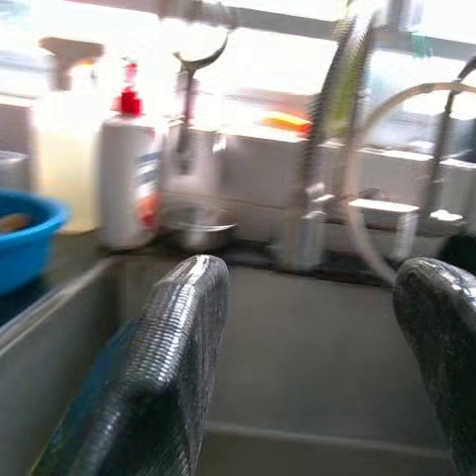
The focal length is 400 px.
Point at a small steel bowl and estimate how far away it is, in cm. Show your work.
Location: (195, 228)
Edges: (163, 229), (235, 229)
Size in the image = 235 - 163 = 72 px
Real size ~ 8.3 cm
Distance from the camera = focal length * real size / size in the image = 400 * 8.3 / 72 = 46.1 cm
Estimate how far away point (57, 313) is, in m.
0.315
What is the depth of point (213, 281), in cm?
8.4
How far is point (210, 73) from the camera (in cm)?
45.1
